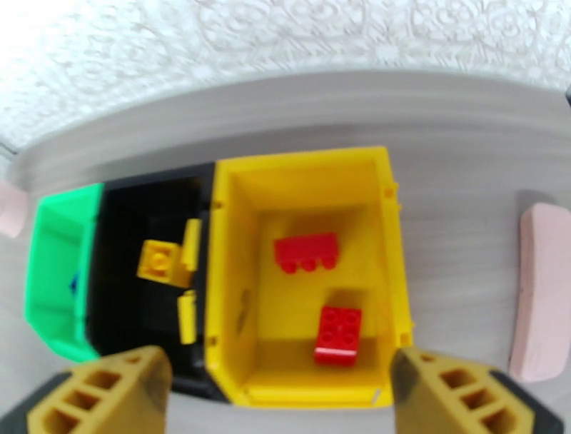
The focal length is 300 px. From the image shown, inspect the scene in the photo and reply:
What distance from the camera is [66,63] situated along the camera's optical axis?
29.6 cm

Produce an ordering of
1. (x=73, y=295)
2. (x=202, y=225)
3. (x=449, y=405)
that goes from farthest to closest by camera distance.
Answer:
(x=73, y=295), (x=202, y=225), (x=449, y=405)

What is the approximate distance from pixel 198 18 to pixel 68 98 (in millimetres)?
293

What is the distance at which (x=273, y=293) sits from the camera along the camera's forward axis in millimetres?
246

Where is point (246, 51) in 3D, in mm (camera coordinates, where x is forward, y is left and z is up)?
(325, 46, 209)

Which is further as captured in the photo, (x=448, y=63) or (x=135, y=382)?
(x=448, y=63)

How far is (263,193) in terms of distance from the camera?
0.236m

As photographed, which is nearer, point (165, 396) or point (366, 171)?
point (165, 396)

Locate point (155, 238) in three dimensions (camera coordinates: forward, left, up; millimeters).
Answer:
(284, 130, -19)

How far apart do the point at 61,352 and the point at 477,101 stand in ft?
1.843

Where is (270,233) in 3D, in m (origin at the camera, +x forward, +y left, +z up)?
(0.263, 0.011, -0.011)

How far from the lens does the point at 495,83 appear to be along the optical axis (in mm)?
271

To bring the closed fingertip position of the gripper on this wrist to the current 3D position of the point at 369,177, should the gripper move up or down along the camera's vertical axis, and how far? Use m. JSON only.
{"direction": "up", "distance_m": 0.080}

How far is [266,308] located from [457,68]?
0.370 m

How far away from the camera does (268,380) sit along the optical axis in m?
0.199

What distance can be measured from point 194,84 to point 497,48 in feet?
1.384

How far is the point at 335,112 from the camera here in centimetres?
29.6

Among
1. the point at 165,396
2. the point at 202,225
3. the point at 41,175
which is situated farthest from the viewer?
the point at 41,175

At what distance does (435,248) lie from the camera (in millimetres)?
232

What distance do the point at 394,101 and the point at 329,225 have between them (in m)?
0.158

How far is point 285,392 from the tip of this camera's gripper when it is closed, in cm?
11.1

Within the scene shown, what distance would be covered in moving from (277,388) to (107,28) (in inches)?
16.75

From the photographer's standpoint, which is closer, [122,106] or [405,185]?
[405,185]

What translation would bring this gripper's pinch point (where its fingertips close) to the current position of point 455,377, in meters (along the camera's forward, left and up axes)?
(-0.020, -0.051, 0.000)

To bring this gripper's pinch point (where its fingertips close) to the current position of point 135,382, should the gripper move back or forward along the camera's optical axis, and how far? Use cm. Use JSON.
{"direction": "back", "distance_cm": 2.5}

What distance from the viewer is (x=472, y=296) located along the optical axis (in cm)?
21.1

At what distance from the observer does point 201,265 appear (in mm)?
187
